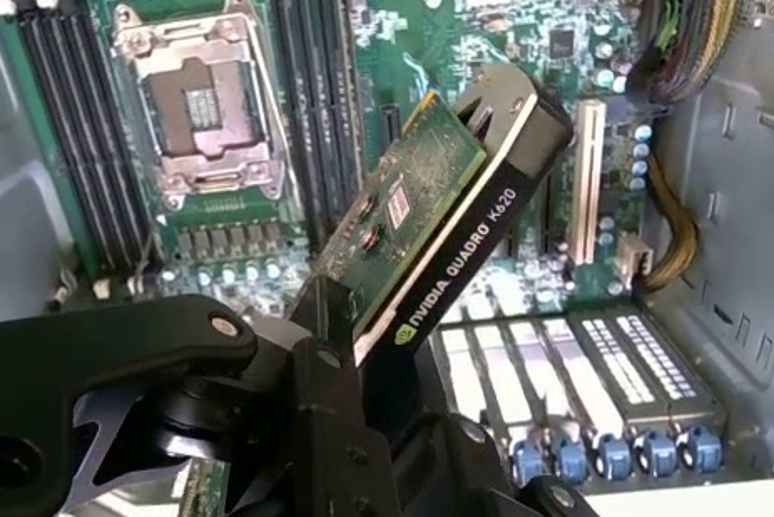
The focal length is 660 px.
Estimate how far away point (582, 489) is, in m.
0.29
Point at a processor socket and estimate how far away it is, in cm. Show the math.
Location: (208, 94)
Endpoints: (145, 114), (271, 84)
Span in the image = sqrt((271 - 145)^2 + (114 - 84)^2) = 130 px
Real span: about 6.7 cm
Distance = focal length * real span / span in the image = 660 * 6.7 / 130 = 34.0 cm
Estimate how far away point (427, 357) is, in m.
0.14
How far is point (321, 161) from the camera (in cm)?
35.3
